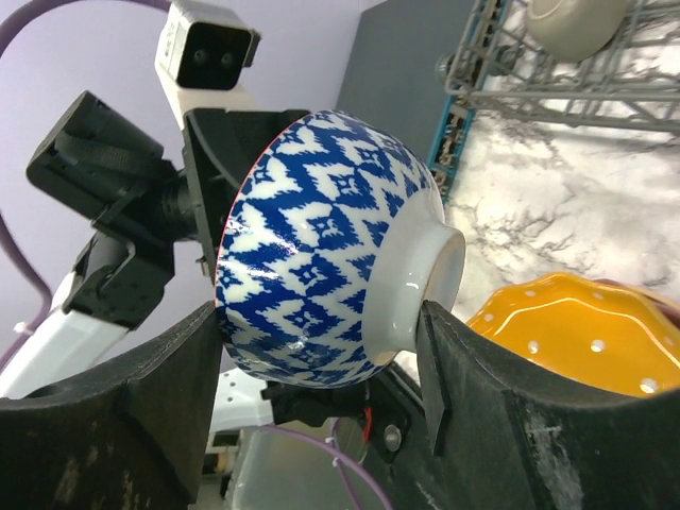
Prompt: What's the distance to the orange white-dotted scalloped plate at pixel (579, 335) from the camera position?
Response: 0.285 m

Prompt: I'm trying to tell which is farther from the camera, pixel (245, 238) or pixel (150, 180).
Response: pixel (150, 180)

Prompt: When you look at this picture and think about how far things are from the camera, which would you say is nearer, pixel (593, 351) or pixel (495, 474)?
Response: pixel (495, 474)

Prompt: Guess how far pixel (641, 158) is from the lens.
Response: 0.317 m

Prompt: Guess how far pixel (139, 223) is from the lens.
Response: 0.309 m

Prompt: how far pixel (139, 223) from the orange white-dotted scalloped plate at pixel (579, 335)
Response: 0.326 m

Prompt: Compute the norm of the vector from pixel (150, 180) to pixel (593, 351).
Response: 0.323 m

